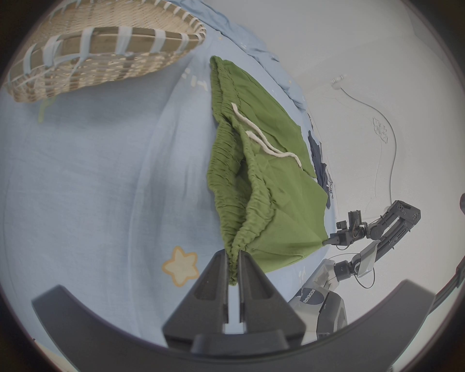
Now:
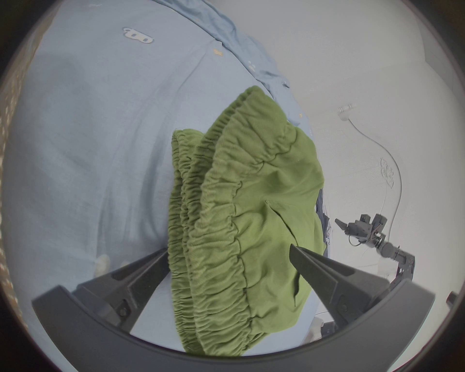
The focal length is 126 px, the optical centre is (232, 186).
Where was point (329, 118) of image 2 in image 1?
[323, 89]
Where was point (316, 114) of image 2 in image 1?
[312, 87]
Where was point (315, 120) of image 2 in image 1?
[310, 92]
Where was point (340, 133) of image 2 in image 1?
[333, 100]
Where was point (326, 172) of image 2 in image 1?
[323, 135]
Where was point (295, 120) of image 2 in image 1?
[285, 85]
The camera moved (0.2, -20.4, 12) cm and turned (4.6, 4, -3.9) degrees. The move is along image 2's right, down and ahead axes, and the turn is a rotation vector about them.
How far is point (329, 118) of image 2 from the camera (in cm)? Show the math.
Match in image 1: (323, 89)
Lens distortion: too large to triangulate
Depth by eye: about 92.4 cm
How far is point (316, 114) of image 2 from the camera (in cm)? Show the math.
Match in image 1: (312, 87)
Lens distortion: too large to triangulate
Depth by eye: about 105.8 cm
